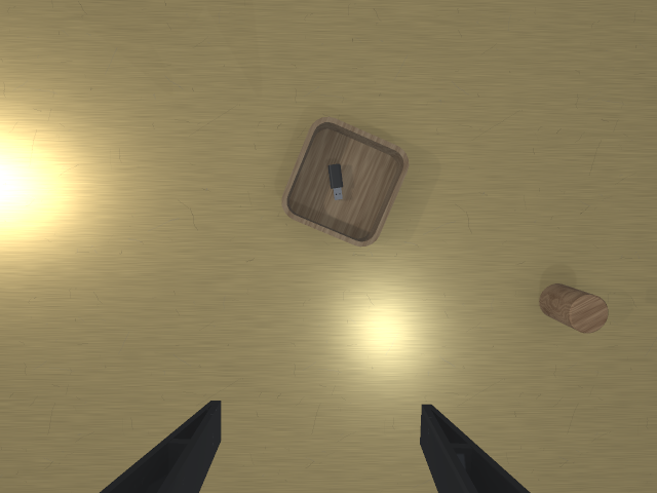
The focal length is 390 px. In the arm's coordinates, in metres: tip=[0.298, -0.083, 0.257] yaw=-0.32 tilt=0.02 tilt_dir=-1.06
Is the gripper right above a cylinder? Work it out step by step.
Cylinder: at (574, 307)
Spot straight below the gripper: (320, 263)
Offset right in the image ≈ 0.240 m
Offset up in the image ≈ -0.029 m
Image right, in the arm's axes = (cos(yaw), sin(yaw)) = (cos(-0.32), sin(-0.32)) = (0.949, -0.315)
Image up, in the arm's axes = (-sin(yaw), cos(yaw)) = (0.315, 0.949)
Move = offset right * image right + offset up * image up = 0.240 * (0.949, -0.315) + (-0.029) * (0.315, 0.949) = (0.219, -0.103) m
Target = tip + move = (0.298, -0.083) + (0.219, -0.103) = (0.517, -0.186) m
Length of the move = sqrt(0.219^2 + (-0.103)^2) = 0.242 m
Lined up (within 0.02 m)? 0.242 >= 0.02, so no
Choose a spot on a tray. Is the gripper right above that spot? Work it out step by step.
Tray: at (361, 178)
Spot straight below the gripper: (320, 263)
Offset right in the image ≈ 0.041 m
Offset up in the image ≈ 0.089 m
Image right, in the arm's axes = (cos(yaw), sin(yaw)) = (cos(-0.32), sin(-0.32)) = (0.949, -0.315)
Image up, in the arm's axes = (-sin(yaw), cos(yaw)) = (0.315, 0.949)
Move = offset right * image right + offset up * image up = 0.041 * (0.949, -0.315) + 0.089 * (0.315, 0.949) = (0.067, 0.072) m
Target = tip + move = (0.298, -0.083) + (0.067, 0.072) = (0.365, -0.011) m
Length of the move = sqrt(0.067^2 + 0.072^2) = 0.098 m
Lined up (within 0.02 m)? 0.098 >= 0.02, so no
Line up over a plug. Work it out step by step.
Plug: at (336, 180)
Spot straight below the gripper: (320, 263)
Offset right in the image ≈ 0.015 m
Offset up in the image ≈ 0.086 m
Image right, in the arm's axes = (cos(yaw), sin(yaw)) = (cos(-0.32), sin(-0.32)) = (0.949, -0.315)
Image up, in the arm's axes = (-sin(yaw), cos(yaw)) = (0.315, 0.949)
Move = offset right * image right + offset up * image up = 0.015 * (0.949, -0.315) + 0.086 * (0.315, 0.949) = (0.041, 0.077) m
Target = tip + move = (0.298, -0.083) + (0.041, 0.077) = (0.339, -0.006) m
Length of the move = sqrt(0.041^2 + 0.077^2) = 0.087 m
Lined up before moving (within 0.02 m)? 0.087 >= 0.02, so no
